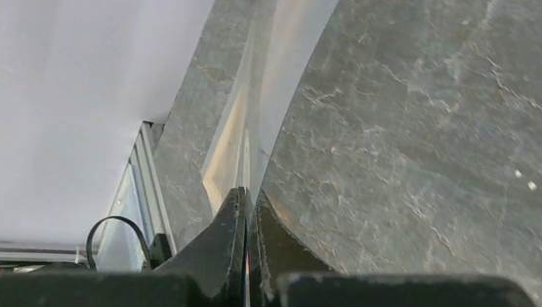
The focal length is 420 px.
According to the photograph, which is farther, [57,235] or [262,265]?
[57,235]

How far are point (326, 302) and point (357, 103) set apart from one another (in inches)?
9.42

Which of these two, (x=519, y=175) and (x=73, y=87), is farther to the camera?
(x=73, y=87)

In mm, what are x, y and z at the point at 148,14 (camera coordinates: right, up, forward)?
(-159, 180, 537)

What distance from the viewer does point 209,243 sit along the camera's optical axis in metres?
0.09

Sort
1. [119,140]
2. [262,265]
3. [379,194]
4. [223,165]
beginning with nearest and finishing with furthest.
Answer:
[262,265] → [379,194] → [223,165] → [119,140]

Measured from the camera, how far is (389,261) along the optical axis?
225mm

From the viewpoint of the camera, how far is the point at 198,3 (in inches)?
21.60

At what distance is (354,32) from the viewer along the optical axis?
0.900ft

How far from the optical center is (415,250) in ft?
0.70

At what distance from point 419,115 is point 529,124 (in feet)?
0.18

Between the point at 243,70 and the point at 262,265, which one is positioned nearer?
the point at 262,265

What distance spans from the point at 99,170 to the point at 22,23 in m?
0.25

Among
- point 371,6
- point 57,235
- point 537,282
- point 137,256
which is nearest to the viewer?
point 537,282

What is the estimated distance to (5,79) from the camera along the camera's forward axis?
0.53 m

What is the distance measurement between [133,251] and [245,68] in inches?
12.88

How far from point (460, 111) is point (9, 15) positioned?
0.51 m

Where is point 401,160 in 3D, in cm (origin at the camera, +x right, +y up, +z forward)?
(6.9, -0.4, 22.8)

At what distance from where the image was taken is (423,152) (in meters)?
0.22

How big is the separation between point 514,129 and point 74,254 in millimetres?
735

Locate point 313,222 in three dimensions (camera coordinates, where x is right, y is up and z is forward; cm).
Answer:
(2.8, -4.5, 28.0)

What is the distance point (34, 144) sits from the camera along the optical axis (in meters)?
0.59

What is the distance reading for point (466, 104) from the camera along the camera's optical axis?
7.95 inches
